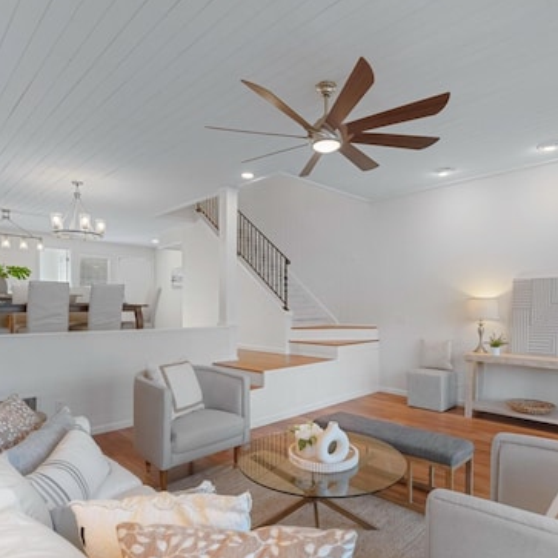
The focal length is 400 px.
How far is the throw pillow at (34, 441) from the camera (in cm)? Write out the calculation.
Edges: (11, 464), (74, 416)
Actual size ~ 31.5 cm
Size in the image = sqrt((74 - 11)**2 + (464 - 416)**2) = 79 px
Distance = focal length * actual size / size in the image = 400 * 31.5 / 79 = 159.5 cm
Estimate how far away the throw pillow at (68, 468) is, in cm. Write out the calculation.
Edges: (98, 445), (44, 503)
Actual size ~ 28.8 cm
Size in the image = sqrt((98 - 44)**2 + (503 - 445)**2) = 79 px
Distance = focal length * actual size / size in the image = 400 * 28.8 / 79 = 145.8 cm
